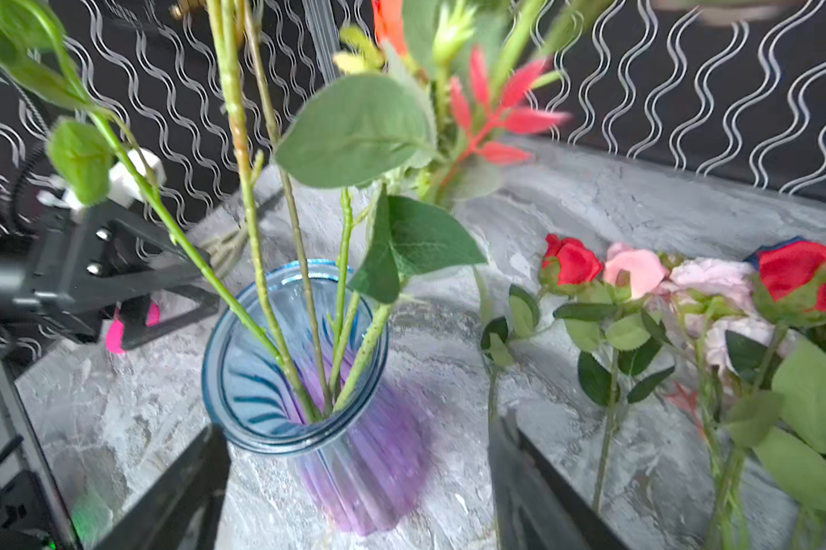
> With zero at the image's left edge, would a horizontal ruler reading at the purple-blue vase at (356, 454) exceed one at the green stem at (613, 388)?
no
> In a horizontally flipped copy of this photo, is the purple-blue vase at (356, 454) to the right or left of the green stem at (613, 388)?
right
